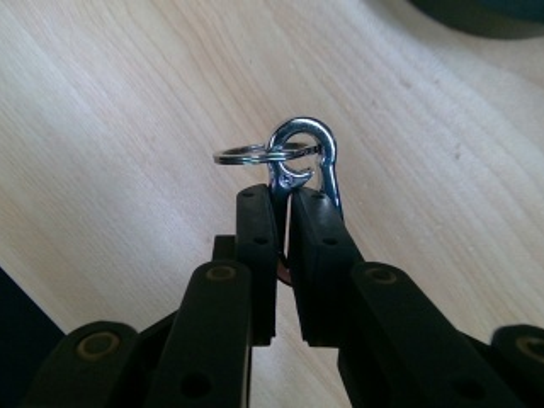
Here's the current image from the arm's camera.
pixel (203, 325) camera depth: 0.060 m
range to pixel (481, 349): 0.064 m
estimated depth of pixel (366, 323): 0.066 m
